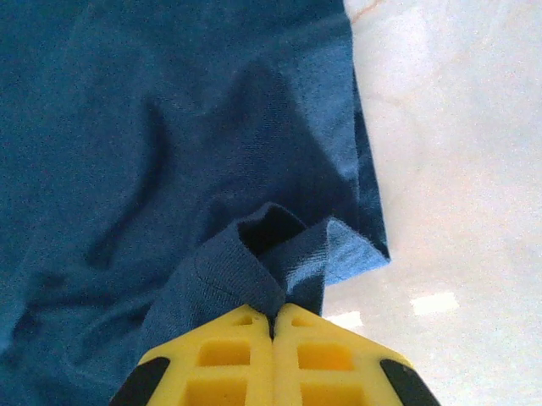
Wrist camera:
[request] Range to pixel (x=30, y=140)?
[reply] 172mm
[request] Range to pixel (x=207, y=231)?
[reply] 159mm
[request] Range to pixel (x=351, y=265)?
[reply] 143mm
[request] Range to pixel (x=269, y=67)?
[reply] 138mm
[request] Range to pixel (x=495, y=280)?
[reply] 140mm
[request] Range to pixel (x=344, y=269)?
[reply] 142mm
